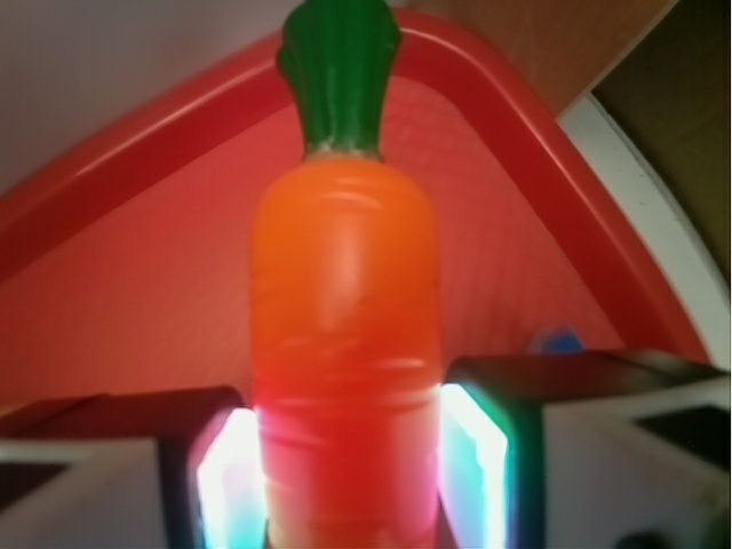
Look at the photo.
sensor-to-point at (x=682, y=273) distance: 15.0 centimetres.
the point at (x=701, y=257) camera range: 15.2 centimetres.
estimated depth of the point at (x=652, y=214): 15.5 centimetres.
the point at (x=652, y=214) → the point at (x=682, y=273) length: 2.8 centimetres.
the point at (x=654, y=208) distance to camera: 15.6 centimetres.
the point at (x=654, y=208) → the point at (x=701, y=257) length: 3.1 centimetres.
